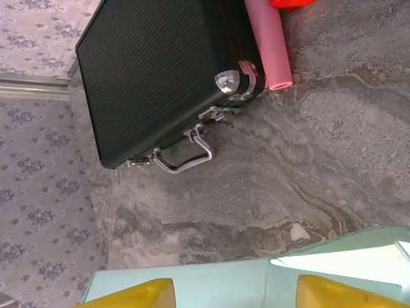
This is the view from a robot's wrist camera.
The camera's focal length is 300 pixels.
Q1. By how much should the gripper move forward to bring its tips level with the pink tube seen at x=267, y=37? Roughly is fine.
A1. around 9 inches

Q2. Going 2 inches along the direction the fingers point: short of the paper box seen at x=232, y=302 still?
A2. no

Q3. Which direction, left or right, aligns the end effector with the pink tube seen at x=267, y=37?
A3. right

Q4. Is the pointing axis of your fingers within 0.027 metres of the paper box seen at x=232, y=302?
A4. no

